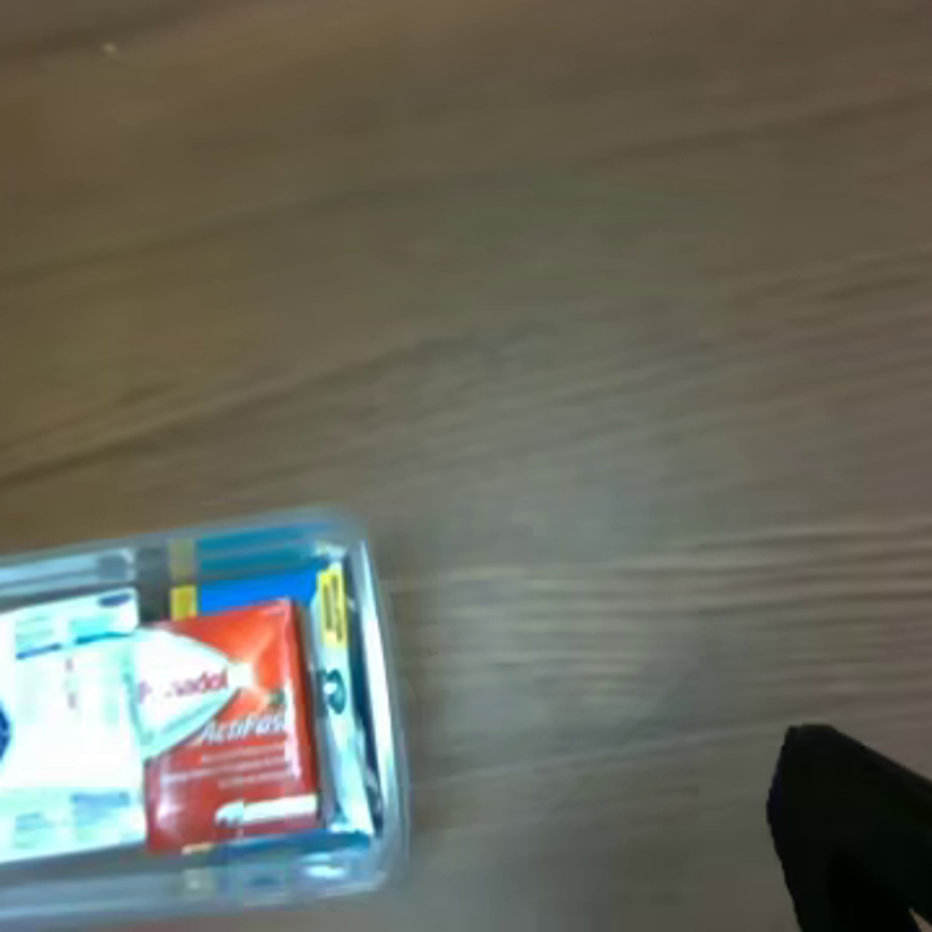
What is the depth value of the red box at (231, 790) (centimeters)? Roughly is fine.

32

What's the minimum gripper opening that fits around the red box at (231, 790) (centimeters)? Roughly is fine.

7

